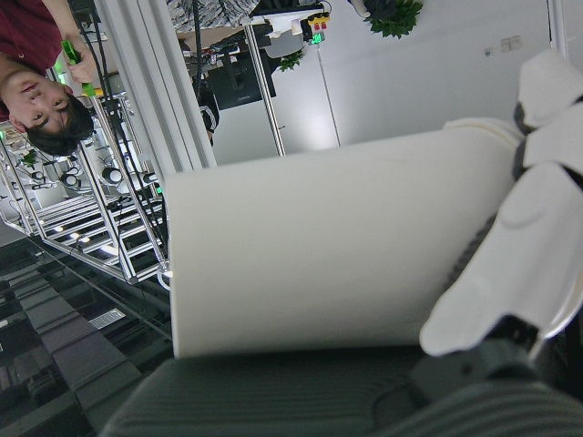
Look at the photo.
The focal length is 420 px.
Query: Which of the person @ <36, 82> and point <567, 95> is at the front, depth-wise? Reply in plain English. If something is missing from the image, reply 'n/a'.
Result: Looks like point <567, 95>.
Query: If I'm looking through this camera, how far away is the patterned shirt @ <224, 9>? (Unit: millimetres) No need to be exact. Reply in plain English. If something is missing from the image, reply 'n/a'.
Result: n/a
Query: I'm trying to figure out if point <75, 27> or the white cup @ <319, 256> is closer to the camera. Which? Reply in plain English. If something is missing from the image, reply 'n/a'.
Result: The white cup @ <319, 256>, it seems.
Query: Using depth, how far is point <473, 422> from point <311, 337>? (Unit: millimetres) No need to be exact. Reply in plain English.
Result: 48 millimeters or so.
